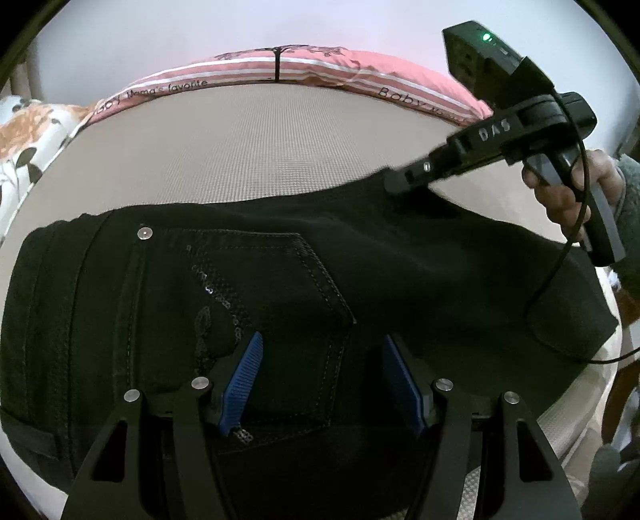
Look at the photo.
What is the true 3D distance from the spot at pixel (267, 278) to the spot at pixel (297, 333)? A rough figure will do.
0.04 m

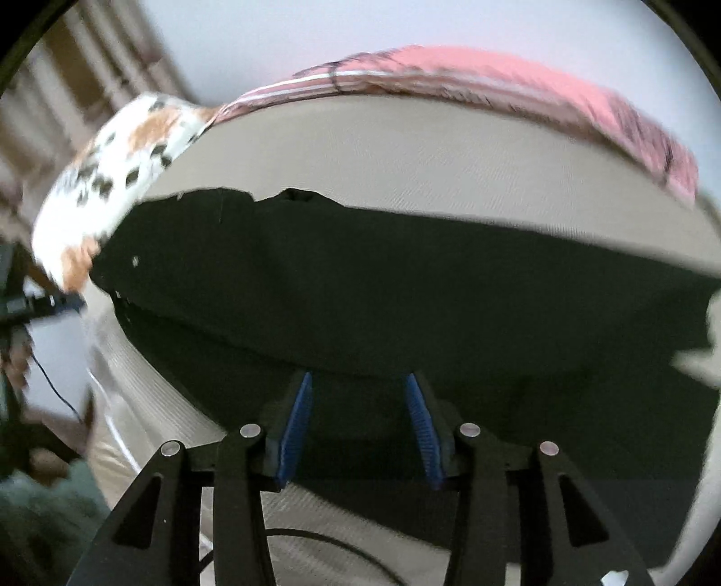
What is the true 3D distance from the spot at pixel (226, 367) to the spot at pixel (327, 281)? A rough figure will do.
0.11 m

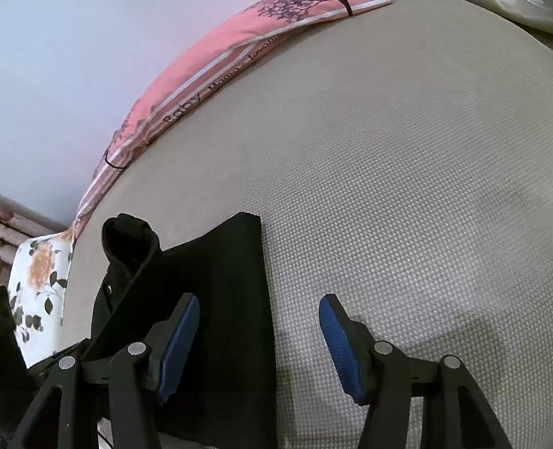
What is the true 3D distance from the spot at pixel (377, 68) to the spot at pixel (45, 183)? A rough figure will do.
1.14 m

